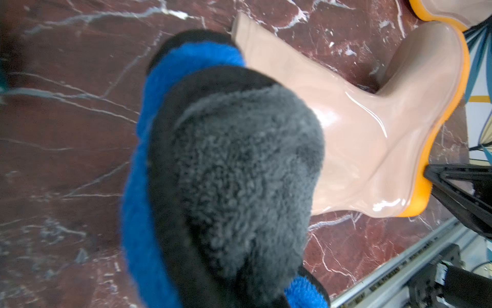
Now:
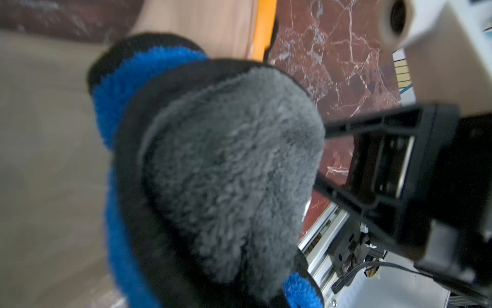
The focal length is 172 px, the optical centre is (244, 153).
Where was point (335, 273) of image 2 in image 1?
[409, 306]
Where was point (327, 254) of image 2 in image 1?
[405, 286]
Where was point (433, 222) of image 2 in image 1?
out of view
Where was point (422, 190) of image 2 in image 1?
out of view
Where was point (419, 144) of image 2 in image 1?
out of view
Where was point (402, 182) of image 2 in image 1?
out of view
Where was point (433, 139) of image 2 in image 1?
out of view
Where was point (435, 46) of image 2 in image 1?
out of view
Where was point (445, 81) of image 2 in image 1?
out of view
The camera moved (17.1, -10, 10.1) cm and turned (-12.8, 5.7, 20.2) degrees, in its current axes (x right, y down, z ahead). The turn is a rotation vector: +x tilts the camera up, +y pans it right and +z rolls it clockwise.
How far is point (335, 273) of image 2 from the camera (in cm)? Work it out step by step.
Same point in image 1: (409, 306)
Lens distortion: small, but non-square pixels can throw off triangulation
Depth ≈ 25.4 cm
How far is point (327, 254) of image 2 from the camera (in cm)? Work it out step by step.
Same point in image 1: (405, 286)
Lens distortion: small, but non-square pixels can throw off triangulation
Depth ≈ 25.4 cm
